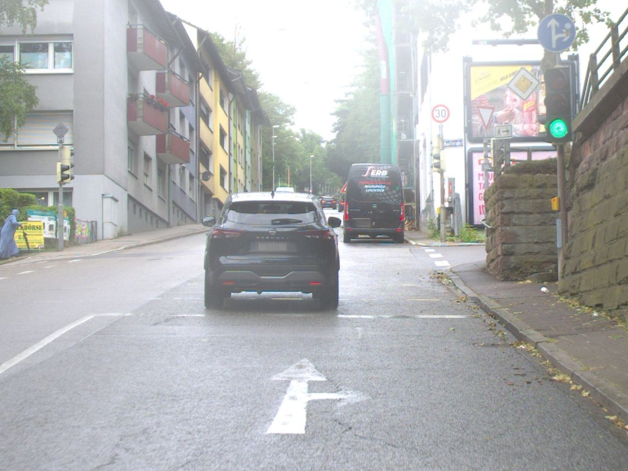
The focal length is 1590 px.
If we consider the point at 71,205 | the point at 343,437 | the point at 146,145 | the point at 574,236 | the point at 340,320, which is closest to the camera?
the point at 343,437

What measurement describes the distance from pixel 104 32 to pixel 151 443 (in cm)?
4949

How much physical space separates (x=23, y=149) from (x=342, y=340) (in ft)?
140

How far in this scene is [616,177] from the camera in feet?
67.6

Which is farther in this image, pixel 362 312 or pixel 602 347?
pixel 362 312

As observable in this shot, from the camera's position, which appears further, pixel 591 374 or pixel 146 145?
pixel 146 145

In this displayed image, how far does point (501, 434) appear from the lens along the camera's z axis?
10.6 m

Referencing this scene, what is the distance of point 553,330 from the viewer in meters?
17.6

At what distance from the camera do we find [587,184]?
24129 mm

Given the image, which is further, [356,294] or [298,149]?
[356,294]

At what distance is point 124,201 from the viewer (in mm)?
57866

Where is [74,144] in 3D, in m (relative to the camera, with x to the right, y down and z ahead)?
(-8.70, -3.28, 58.03)

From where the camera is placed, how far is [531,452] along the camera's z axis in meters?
9.80

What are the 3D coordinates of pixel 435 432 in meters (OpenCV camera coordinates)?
(0.82, 1.33, 10.78)

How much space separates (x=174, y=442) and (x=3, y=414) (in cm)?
182

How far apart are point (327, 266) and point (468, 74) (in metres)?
36.7

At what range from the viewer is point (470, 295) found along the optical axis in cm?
2496

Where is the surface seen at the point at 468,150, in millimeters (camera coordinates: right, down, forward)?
(5455, -2994, 56203)

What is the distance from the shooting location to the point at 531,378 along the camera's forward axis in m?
13.8

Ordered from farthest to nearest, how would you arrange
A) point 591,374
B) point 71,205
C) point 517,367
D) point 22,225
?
point 71,205 > point 22,225 > point 517,367 > point 591,374

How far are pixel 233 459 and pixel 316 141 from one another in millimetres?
11633

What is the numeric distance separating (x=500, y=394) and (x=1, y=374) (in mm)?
4277

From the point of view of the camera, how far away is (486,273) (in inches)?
1163
